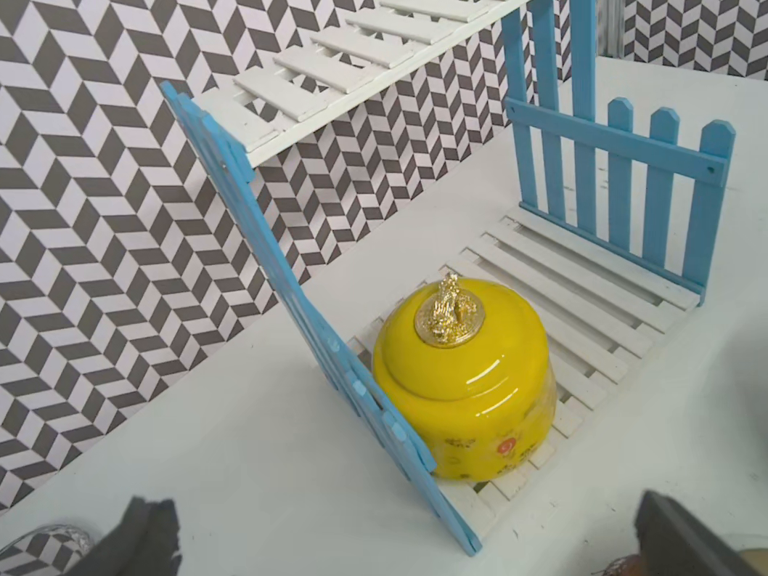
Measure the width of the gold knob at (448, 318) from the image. 0.048m
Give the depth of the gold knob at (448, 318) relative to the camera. 0.338m
